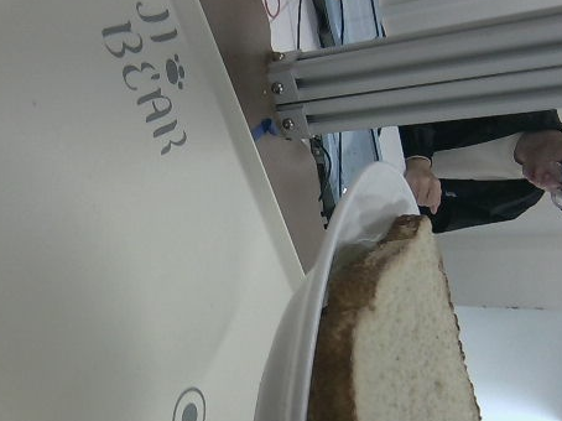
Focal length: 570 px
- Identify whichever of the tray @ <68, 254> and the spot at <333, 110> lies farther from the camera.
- the spot at <333, 110>
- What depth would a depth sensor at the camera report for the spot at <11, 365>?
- 24.0 cm
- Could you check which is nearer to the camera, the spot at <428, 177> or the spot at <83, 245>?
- the spot at <83, 245>
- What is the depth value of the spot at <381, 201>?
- 24.5 cm
